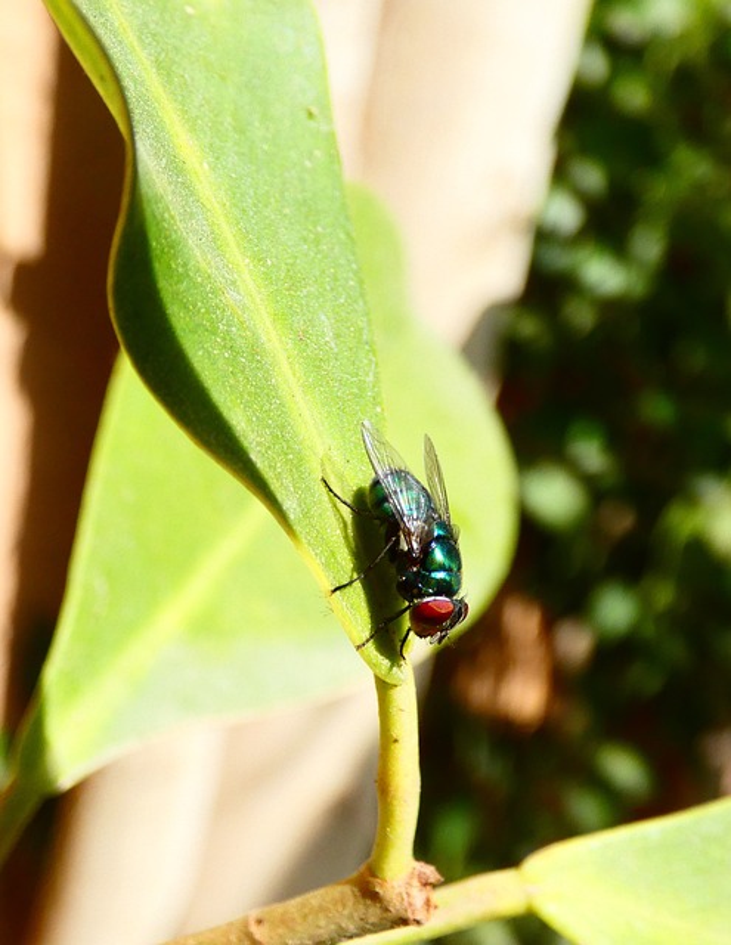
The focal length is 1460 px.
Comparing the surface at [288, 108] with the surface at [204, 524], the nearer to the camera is the surface at [288, 108].
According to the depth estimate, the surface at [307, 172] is 6.0 centimeters from the camera.
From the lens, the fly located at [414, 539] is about 7.0 centimeters away.
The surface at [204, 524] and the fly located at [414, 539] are 1.8 centimeters apart.
